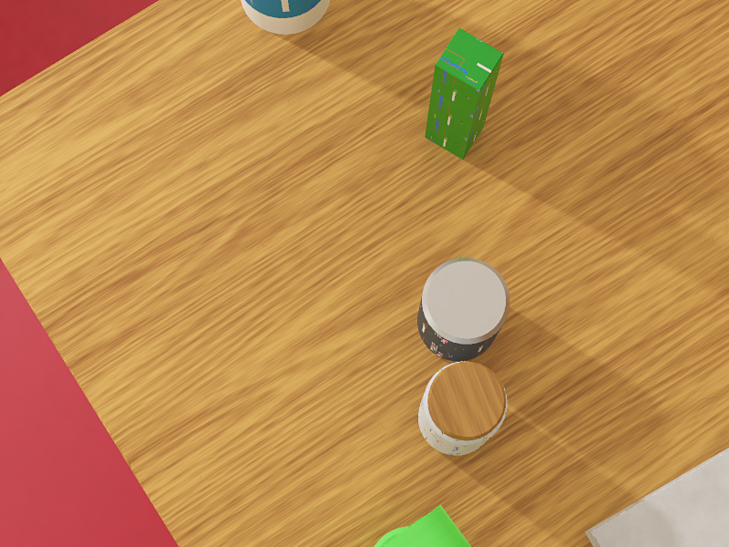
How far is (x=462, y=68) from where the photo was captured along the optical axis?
1.087 metres

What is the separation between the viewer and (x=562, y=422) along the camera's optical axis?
48.10 inches

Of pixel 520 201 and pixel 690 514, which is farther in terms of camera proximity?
pixel 520 201

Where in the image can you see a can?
(462, 308)

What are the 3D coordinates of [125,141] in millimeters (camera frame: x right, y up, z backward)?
(-225, 124, -1276)

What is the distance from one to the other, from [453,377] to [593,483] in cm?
21.1

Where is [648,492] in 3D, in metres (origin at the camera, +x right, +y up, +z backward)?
(0.253, -0.195, -1.209)

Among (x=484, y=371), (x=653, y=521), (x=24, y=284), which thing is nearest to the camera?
(x=484, y=371)

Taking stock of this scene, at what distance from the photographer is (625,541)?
45.97 inches

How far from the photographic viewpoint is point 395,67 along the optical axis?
1291 millimetres

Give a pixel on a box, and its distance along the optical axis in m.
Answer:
(462, 92), 1.109 m

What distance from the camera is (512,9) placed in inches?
51.28

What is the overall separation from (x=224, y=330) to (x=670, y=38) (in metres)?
0.506

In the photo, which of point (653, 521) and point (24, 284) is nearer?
point (653, 521)

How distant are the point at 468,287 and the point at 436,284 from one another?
2.8cm

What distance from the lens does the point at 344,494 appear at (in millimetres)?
1209

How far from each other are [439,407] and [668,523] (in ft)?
0.812

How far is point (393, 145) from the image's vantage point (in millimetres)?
1275

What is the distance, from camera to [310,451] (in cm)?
121.6
